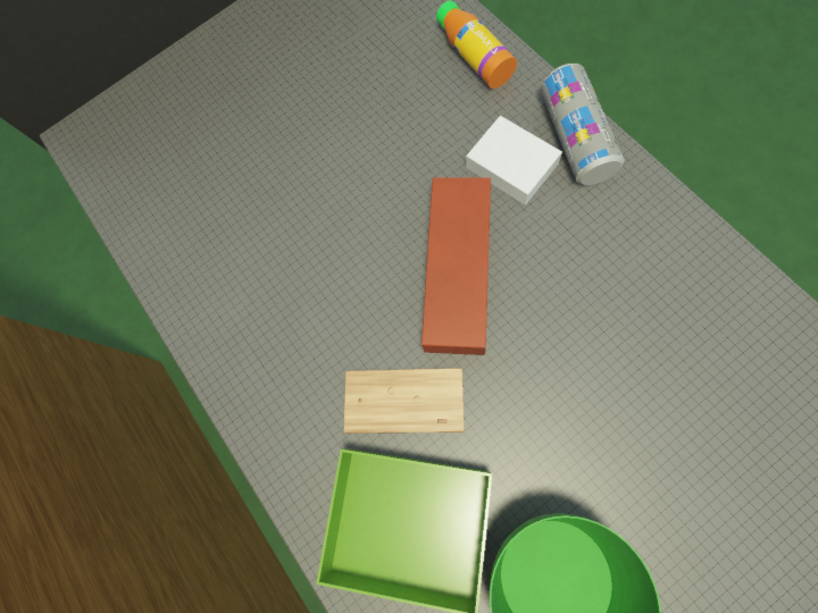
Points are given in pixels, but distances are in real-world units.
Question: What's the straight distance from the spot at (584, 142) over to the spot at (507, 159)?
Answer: about 3.3 in

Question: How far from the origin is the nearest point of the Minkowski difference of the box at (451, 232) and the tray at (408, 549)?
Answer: about 4.5 in

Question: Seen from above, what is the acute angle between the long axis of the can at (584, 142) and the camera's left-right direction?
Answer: about 76 degrees

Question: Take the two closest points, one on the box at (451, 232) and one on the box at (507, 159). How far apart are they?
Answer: about 0.5 in

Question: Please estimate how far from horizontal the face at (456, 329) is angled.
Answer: about 0 degrees

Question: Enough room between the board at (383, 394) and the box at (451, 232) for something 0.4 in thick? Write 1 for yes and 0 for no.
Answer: 1

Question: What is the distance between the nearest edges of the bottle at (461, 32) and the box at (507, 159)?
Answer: about 2.1 in

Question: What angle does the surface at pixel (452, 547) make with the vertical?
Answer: about 90 degrees

